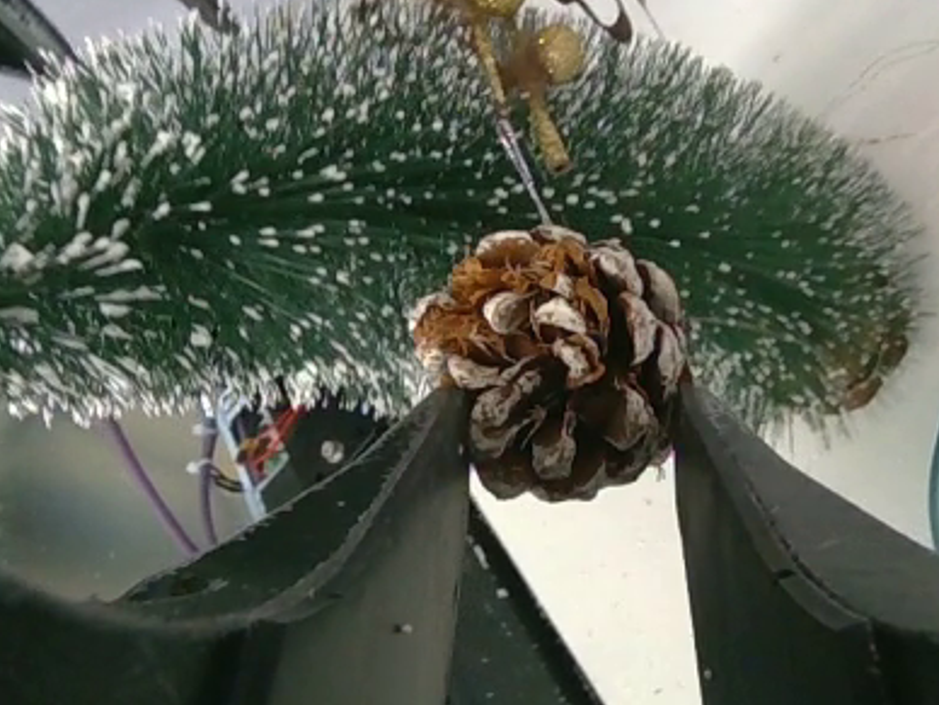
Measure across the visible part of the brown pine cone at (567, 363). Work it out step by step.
Physical size ≈ 4.5 cm
Endpoints: (501, 230), (628, 484)
Size in pixels = √((628 − 501)² + (484 − 230)²) = 284 px
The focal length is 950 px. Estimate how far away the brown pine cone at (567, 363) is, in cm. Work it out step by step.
Depth = focal length × physical size / size in pixels = 950 × 4.5 / 284 = 15.1 cm
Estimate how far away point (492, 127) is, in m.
0.215
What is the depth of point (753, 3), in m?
0.534
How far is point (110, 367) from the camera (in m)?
0.176
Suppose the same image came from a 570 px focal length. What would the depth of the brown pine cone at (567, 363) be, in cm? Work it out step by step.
Depth = focal length × physical size / size in pixels = 570 × 4.5 / 284 = 9.0 cm
